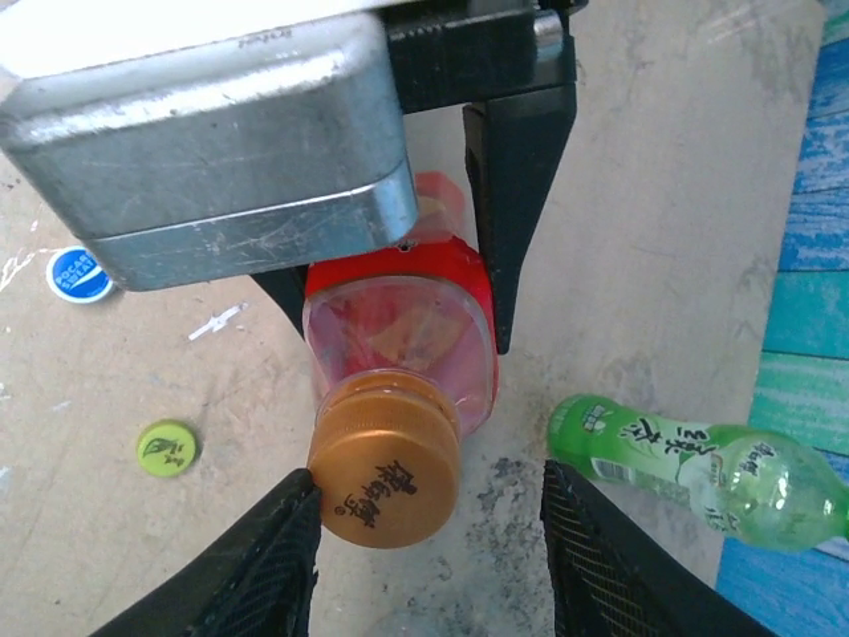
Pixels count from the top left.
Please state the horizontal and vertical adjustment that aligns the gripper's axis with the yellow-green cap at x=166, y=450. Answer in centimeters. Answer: 14.4 centimeters left, 12.3 centimeters down.
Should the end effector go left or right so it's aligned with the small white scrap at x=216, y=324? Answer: Left.
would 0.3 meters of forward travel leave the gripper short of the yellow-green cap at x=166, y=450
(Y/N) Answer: N.
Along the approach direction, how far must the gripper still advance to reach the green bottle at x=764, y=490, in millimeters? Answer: Around 136 millimeters.
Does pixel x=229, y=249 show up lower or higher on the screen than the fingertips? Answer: Higher.
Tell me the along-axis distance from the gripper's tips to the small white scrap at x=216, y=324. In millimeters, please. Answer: Around 194 millimeters.
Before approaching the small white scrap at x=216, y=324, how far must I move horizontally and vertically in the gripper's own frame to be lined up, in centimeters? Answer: 12.5 centimeters left, 7.2 centimeters down.
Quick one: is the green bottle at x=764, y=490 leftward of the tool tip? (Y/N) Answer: N.
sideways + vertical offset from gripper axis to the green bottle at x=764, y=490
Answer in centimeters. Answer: 18.1 centimeters right, 14.0 centimeters down.
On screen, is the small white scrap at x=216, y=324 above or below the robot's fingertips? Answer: Above.
